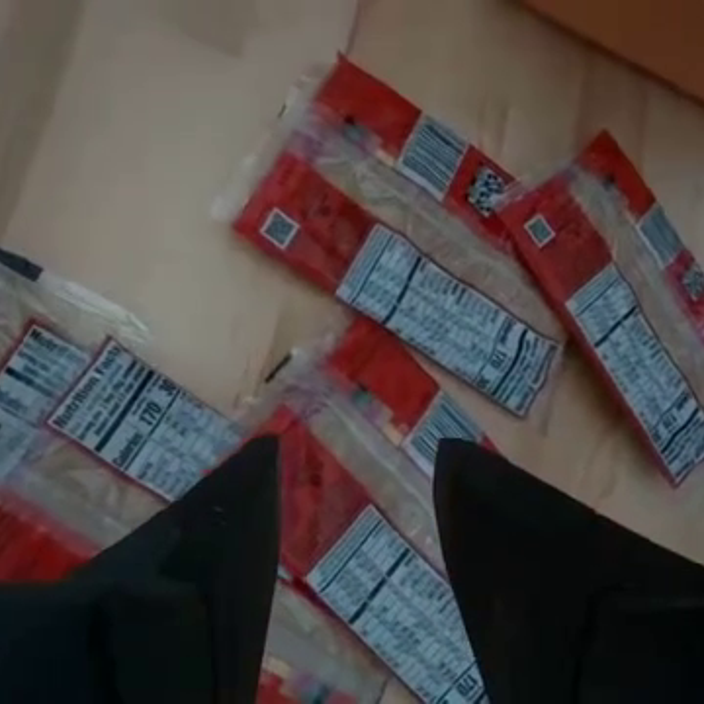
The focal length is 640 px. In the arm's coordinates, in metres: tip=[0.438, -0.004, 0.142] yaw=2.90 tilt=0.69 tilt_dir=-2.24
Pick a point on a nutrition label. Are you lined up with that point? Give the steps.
Nutrition label: pixel (442, 315)
Where the gripper would land if lowered vertically: (222, 502)
Error right in the picture ≈ 0.096 m
Error up in the picture ≈ 0.081 m
Picture right, in the arm's axes = (cos(yaw), sin(yaw)) = (cos(2.90), sin(2.90)) = (-0.971, 0.239)
Picture up, in the arm's axes = (-sin(yaw), cos(yaw)) = (-0.239, -0.971)
Move = error right × picture right + error up × picture up = 0.096 × (-0.971, 0.239) + 0.081 × (-0.239, -0.971) = (-0.113, -0.056) m
New position = tip + move = (0.438, -0.004) + (-0.113, -0.056) = (0.325, -0.060) m
Distance to move = √((-0.113)² + (-0.056)²) = 0.126 m
Lined up (within 0.02 m)? 0.126 ≥ 0.02, so no
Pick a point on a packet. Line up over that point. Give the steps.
Packet: pixel (599, 245)
Where the gripper would land if lowered vertically: (222, 502)
Error right in the picture ≈ 0.180 m
Error up in the picture ≈ 0.124 m
Picture right, in the arm's axes = (cos(yaw), sin(yaw)) = (cos(2.90), sin(2.90)) = (-0.971, 0.239)
Picture up, in the arm's axes = (-sin(yaw), cos(yaw)) = (-0.239, -0.971)
Move = error right × picture right + error up × picture up = 0.180 × (-0.971, 0.239) + 0.124 × (-0.239, -0.971) = (-0.204, -0.077) m
New position = tip + move = (0.438, -0.004) + (-0.204, -0.077) = (0.234, -0.081) m
Distance to move = √((-0.204)² + (-0.077)²) = 0.218 m
Already lined up (within 0.02 m)? 0.218 ≥ 0.02, so no
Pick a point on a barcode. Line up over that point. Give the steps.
Barcode: pixel (433, 153)
Where the gripper would land if lowered vertically: (222, 502)
Error right in the picture ≈ 0.092 m
Error up in the picture ≈ 0.158 m
Picture right, in the arm's axes = (cos(yaw), sin(yaw)) = (cos(2.90), sin(2.90)) = (-0.971, 0.239)
Picture up, in the arm's axes = (-sin(yaw), cos(yaw)) = (-0.239, -0.971)
Move = error right × picture right + error up × picture up = 0.092 × (-0.971, 0.239) + 0.158 × (-0.239, -0.971) = (-0.127, -0.131) m
New position = tip + move = (0.438, -0.004) + (-0.127, -0.131) = (0.311, -0.135) m
Distance to move = √((-0.127)² + (-0.131)²) = 0.182 m
Already lined up (within 0.02 m)? 0.182 ≥ 0.02, so no
